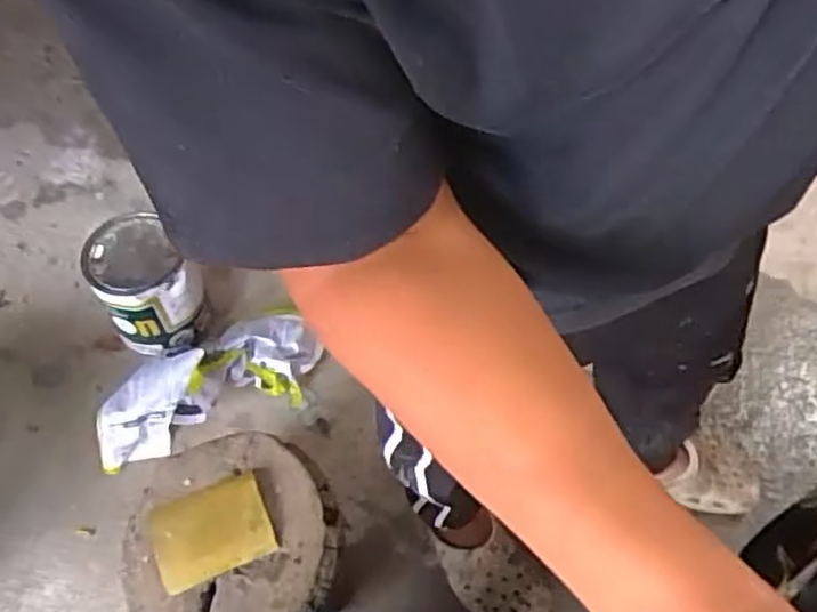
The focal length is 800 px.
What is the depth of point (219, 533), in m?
0.976
